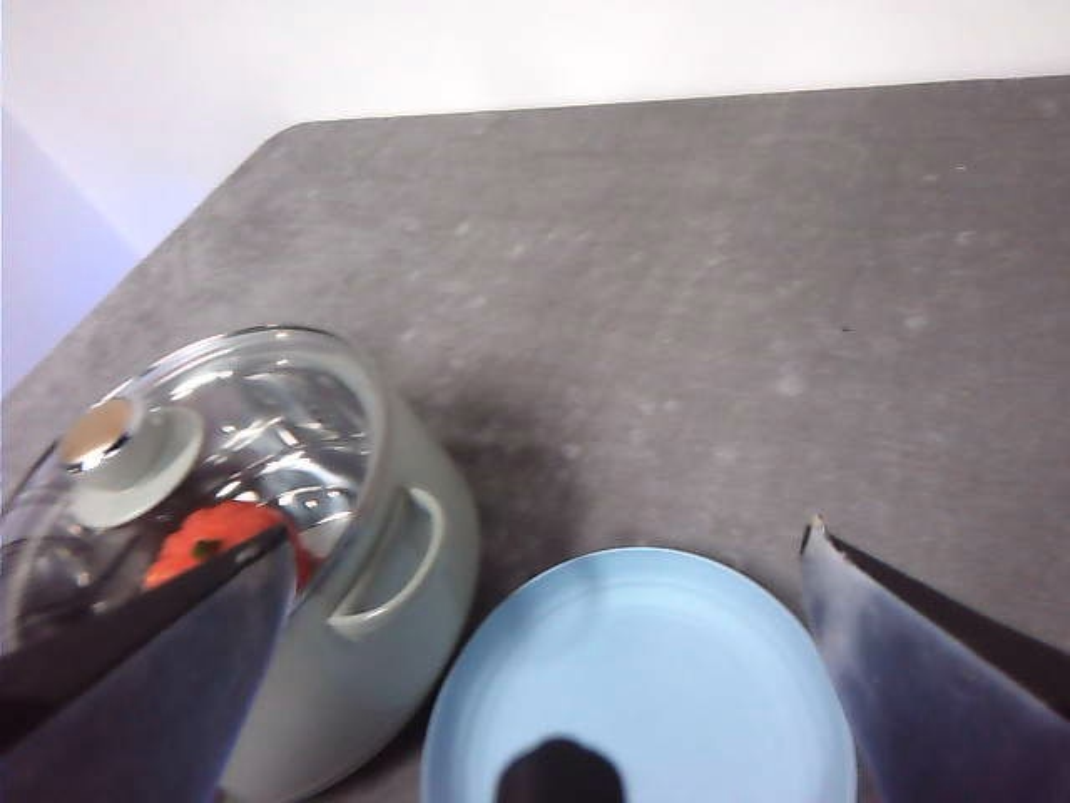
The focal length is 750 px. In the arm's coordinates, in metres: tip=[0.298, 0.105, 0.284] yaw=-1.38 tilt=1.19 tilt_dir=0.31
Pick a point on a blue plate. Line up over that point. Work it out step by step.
Blue plate: at (636, 668)
Where the gripper would land: below the picture
Offset right in the picture ≈ -0.025 m
Offset up in the picture ≈ 0.108 m
Picture right, in the arm's axes = (cos(yaw), sin(yaw)) = (cos(-1.38), sin(-1.38)) = (0.190, -0.982)
Picture up, in the arm's axes = (-sin(yaw), cos(yaw)) = (0.982, 0.190)
Move = offset right · picture right + offset up · picture up = -0.025 · (0.190, -0.982) + 0.108 · (0.982, 0.190) = (0.101, 0.045) m
Target = tip + move = (0.298, 0.105) + (0.101, 0.045) = (0.399, 0.150) m
Distance to move = √(0.101² + 0.045²) = 0.111 m
Lined up before the move (within 0.02 m)? 0.111 ≥ 0.02, so no
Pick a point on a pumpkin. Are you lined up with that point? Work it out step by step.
Pumpkin: at (208, 536)
Where the gripper would land: below the picture
Offset right in the picture ≈ -0.232 m
Offset up in the picture ≈ 0.158 m
Picture right, in the arm's axes = (cos(yaw), sin(yaw)) = (cos(-1.38), sin(-1.38)) = (0.190, -0.982)
Picture up, in the arm's axes = (-sin(yaw), cos(yaw)) = (0.982, 0.190)
Move = offset right · picture right + offset up · picture up = -0.232 · (0.190, -0.982) + 0.158 · (0.982, 0.190) = (0.111, 0.258) m
Target = tip + move = (0.298, 0.105) + (0.111, 0.258) = (0.409, 0.363) m
Distance to move = √(0.111² + 0.258²) = 0.281 m
Lined up (within 0.02 m)? 0.281 ≥ 0.02, so no
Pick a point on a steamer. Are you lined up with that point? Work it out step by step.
Steamer: at (375, 611)
Where the gripper would land: below the picture
Offset right in the picture ≈ -0.118 m
Offset up in the picture ≈ 0.090 m
Picture right, in the arm's axes = (cos(yaw), sin(yaw)) = (cos(-1.38), sin(-1.38)) = (0.190, -0.982)
Picture up, in the arm's axes = (-sin(yaw), cos(yaw)) = (0.982, 0.190)
Move = offset right · picture right + offset up · picture up = -0.118 · (0.190, -0.982) + 0.090 · (0.982, 0.190) = (0.066, 0.133) m
Target = tip + move = (0.298, 0.105) + (0.066, 0.133) = (0.364, 0.238) m
Distance to move = √(0.066² + 0.133²) = 0.148 m
Lined up (within 0.02 m)? 0.148 ≥ 0.02, so no
